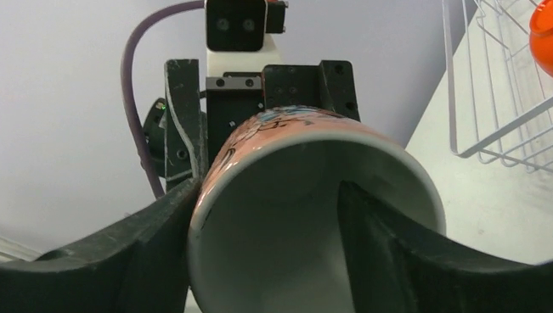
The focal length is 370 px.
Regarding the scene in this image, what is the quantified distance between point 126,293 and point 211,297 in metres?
0.050

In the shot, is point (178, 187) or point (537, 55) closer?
point (178, 187)

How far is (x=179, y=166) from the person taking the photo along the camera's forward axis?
0.735 ft

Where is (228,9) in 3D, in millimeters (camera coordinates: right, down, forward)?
(-33, -100, 246)

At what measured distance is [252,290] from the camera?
147 millimetres

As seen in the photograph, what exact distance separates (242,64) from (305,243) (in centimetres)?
14.5

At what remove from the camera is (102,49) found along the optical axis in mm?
698

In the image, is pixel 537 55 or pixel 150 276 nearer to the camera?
pixel 150 276

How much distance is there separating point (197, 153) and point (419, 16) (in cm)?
69.7

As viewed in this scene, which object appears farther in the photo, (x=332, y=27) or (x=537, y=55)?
(x=332, y=27)

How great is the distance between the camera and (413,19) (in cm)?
73.5

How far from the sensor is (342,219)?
0.483 feet

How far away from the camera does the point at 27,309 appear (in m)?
0.051

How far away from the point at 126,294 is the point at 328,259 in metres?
0.105

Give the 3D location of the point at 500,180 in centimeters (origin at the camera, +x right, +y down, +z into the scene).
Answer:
(29.1, 3.1, 47.5)

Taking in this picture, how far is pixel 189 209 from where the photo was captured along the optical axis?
125 millimetres

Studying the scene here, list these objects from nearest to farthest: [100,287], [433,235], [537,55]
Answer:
[100,287]
[433,235]
[537,55]

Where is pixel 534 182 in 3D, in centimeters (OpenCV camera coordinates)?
(30.0, 3.0, 42.5)

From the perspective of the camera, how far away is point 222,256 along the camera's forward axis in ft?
0.469

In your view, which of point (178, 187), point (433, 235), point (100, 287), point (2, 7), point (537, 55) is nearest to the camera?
point (100, 287)

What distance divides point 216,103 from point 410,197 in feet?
0.537

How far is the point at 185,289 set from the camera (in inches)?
4.94

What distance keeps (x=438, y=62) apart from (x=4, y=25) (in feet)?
2.803
